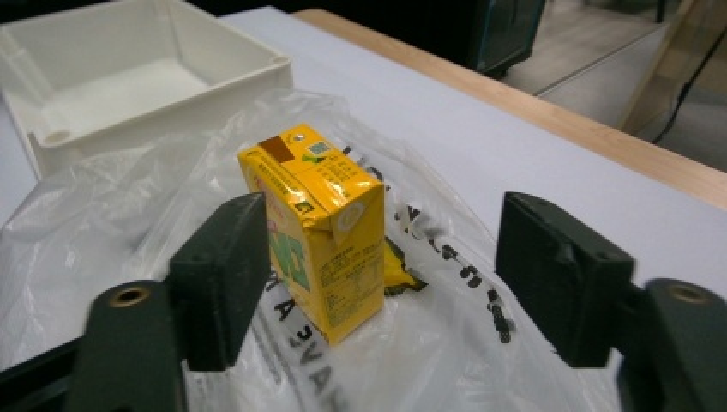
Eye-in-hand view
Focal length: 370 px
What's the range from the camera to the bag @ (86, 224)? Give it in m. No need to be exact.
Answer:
About 0.22 m
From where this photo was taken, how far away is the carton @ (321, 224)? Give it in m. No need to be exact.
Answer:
About 0.15 m
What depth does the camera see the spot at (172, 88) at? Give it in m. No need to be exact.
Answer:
About 0.47 m
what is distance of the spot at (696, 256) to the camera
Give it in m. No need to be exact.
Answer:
About 0.26 m
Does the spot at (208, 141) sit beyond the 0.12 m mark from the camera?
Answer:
Yes
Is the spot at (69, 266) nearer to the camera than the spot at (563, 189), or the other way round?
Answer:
The spot at (69, 266)
